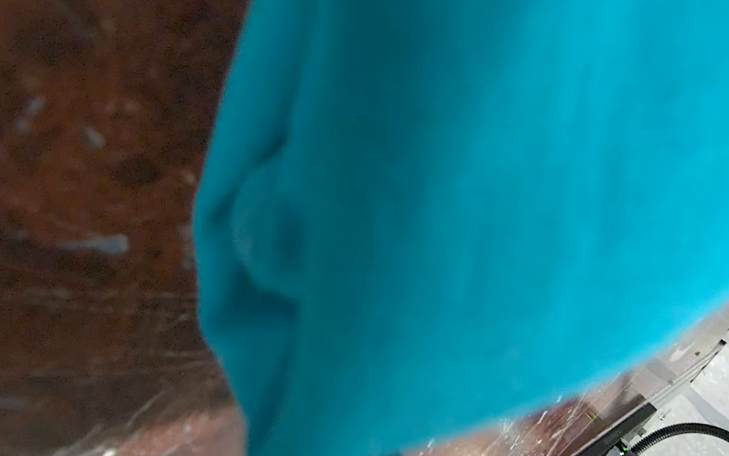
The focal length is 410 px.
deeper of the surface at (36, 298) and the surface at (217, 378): surface at (217, 378)
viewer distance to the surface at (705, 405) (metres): 0.651
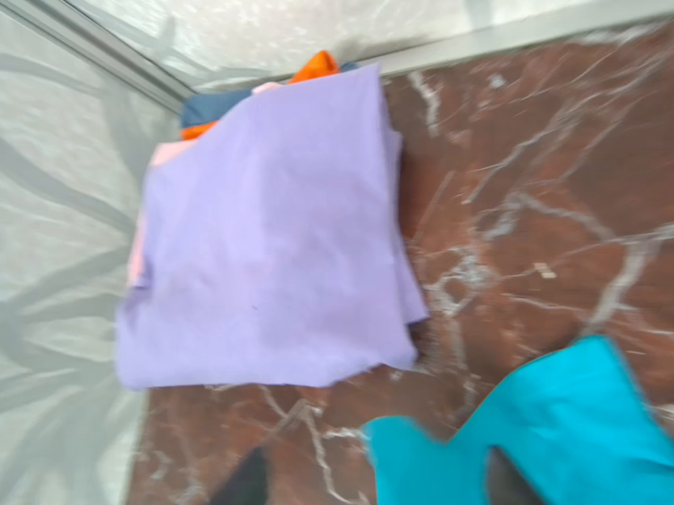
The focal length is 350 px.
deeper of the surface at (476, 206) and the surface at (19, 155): surface at (19, 155)
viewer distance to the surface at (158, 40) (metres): 0.425
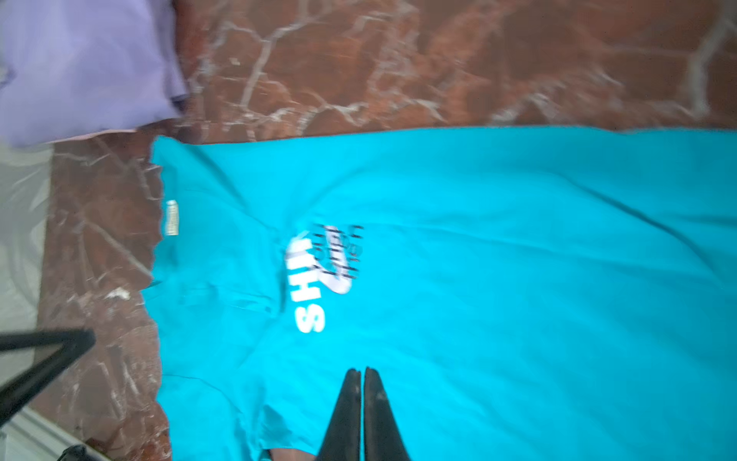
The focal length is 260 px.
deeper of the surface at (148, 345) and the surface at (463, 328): surface at (148, 345)
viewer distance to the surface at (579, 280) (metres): 0.207
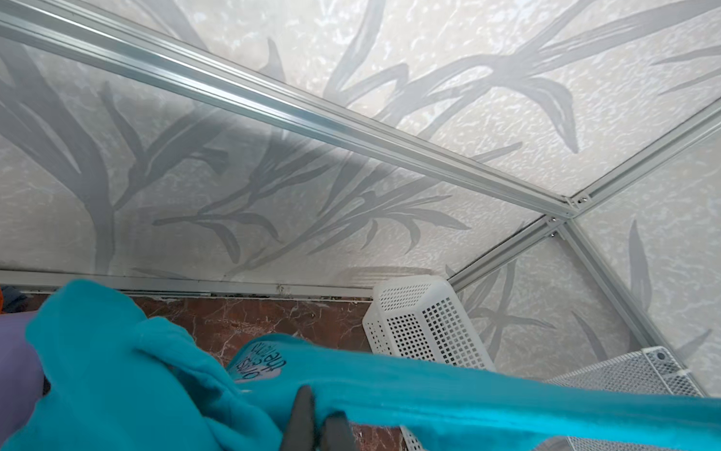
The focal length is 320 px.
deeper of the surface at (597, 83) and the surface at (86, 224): surface at (597, 83)
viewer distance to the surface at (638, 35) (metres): 0.445
